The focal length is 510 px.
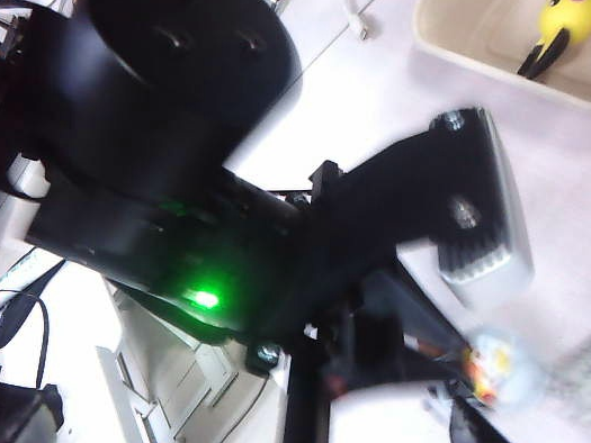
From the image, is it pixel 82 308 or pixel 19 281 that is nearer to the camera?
pixel 82 308

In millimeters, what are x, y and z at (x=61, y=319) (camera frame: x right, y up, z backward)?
(-634, -266, -1406)

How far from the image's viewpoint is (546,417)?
0.816ft

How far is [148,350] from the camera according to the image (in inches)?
71.55

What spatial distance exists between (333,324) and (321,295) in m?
0.015

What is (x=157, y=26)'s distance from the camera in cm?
11.8

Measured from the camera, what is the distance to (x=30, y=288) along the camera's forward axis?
155.4 cm

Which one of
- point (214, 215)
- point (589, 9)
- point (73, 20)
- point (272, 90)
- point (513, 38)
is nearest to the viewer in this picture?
point (73, 20)

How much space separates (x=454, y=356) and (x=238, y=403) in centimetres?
134.2

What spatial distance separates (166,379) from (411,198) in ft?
5.530

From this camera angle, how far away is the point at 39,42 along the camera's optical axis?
12.0cm

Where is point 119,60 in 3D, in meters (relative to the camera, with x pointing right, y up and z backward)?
(-0.038, 0.035, -0.110)

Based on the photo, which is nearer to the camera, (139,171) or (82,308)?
(139,171)

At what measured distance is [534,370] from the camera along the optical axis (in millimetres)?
259

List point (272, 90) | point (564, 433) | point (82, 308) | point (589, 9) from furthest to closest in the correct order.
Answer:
point (82, 308) → point (589, 9) → point (564, 433) → point (272, 90)

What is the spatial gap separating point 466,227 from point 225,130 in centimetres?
7.0

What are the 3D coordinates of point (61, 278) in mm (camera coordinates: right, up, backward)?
(-677, -164, -1499)

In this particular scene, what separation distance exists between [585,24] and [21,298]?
165.6 cm

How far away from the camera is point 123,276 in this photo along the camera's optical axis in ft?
0.522

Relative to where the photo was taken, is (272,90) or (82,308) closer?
(272,90)

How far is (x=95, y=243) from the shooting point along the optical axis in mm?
150

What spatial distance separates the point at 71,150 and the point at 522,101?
0.278 meters

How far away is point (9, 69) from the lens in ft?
0.435
